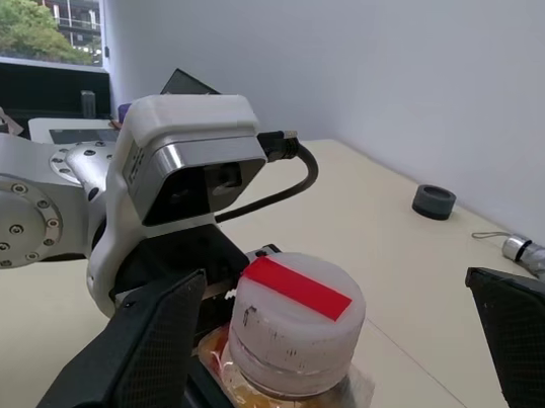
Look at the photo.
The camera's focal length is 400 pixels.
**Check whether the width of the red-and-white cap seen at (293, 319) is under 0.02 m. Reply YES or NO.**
NO

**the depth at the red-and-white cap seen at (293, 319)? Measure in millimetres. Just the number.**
105

